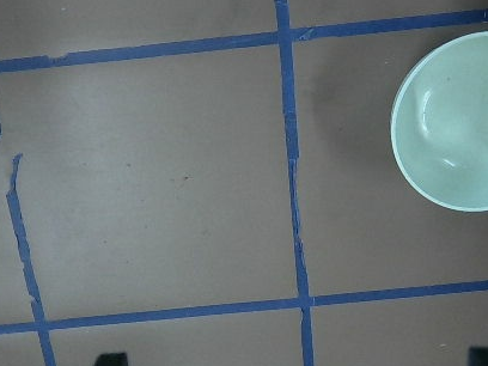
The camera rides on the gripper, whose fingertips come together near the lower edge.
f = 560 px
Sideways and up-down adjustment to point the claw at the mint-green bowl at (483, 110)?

Right by 17.5 centimeters / up by 6.6 centimeters.

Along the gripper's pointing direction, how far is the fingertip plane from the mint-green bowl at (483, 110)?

About 30.5 centimeters.

